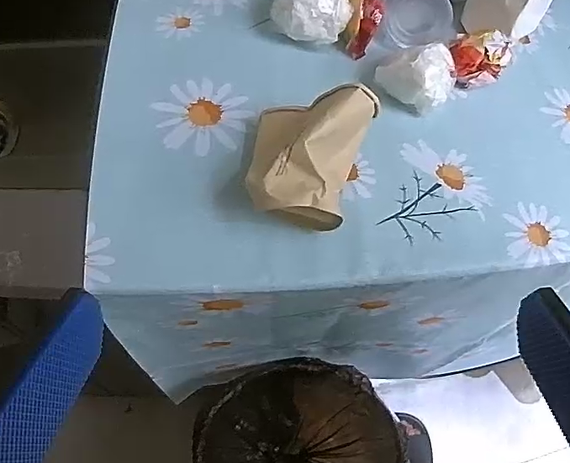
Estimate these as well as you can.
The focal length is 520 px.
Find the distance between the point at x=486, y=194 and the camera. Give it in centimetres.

34.4 centimetres

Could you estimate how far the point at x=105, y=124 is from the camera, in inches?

12.9 inches

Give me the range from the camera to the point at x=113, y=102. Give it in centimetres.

33.7 centimetres

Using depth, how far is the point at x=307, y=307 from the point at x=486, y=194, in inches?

5.8 inches

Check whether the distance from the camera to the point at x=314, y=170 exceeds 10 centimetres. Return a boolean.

true

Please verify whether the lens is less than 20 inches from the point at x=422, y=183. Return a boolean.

true

